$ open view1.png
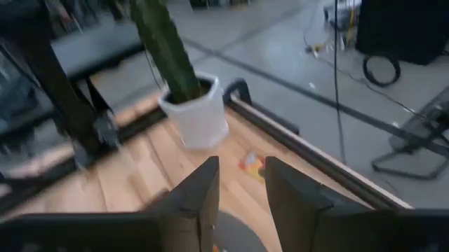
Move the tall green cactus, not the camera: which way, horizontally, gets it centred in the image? right
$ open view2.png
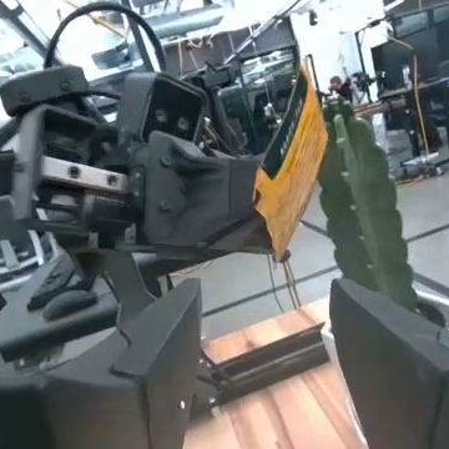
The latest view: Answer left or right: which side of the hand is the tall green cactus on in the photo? right
